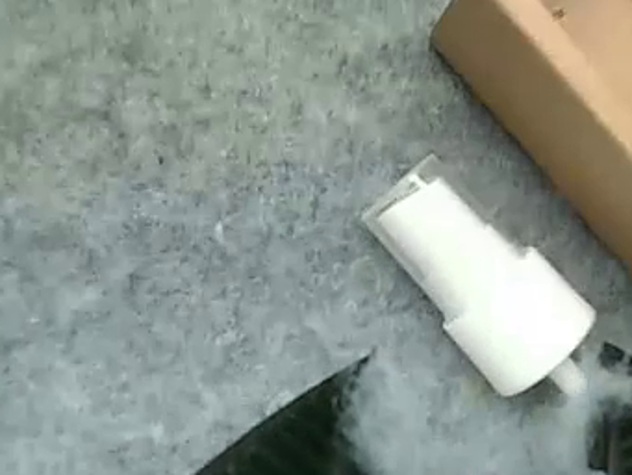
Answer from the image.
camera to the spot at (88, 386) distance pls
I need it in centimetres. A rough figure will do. 15 centimetres
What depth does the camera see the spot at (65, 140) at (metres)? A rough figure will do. 0.16 metres
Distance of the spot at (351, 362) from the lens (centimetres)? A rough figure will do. 16 centimetres
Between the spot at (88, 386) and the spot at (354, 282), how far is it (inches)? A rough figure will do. 2 inches
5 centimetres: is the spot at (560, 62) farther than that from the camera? yes
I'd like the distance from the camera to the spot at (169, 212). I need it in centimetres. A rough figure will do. 16 centimetres
